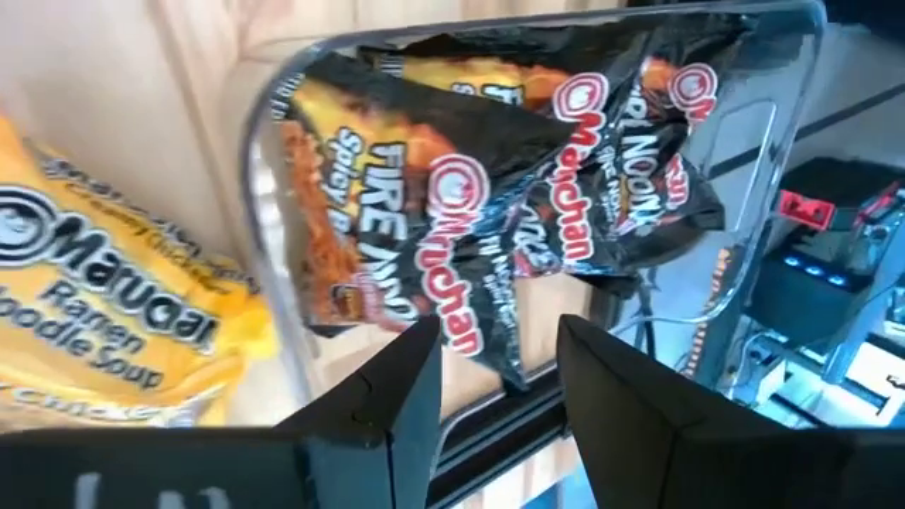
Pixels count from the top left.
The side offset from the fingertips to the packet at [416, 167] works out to 1.1 inches left.
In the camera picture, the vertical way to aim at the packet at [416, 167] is up.
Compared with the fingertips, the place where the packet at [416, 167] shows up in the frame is higher.
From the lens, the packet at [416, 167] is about 6.1 inches away.
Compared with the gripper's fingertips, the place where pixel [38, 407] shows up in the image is lower.
